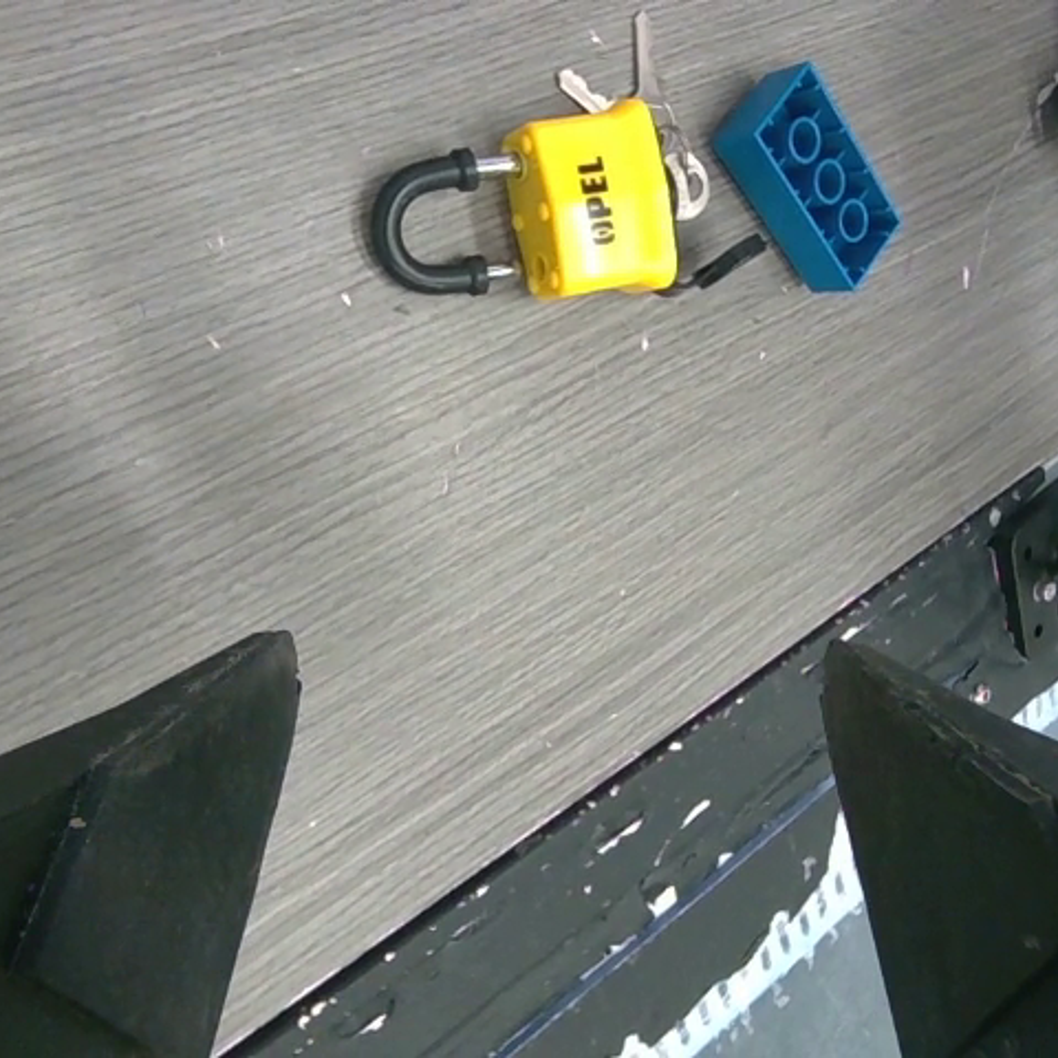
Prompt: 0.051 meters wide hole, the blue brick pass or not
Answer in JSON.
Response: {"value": true}

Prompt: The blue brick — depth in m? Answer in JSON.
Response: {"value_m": 0.282}

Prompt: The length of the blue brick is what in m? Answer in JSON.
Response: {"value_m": 0.068}

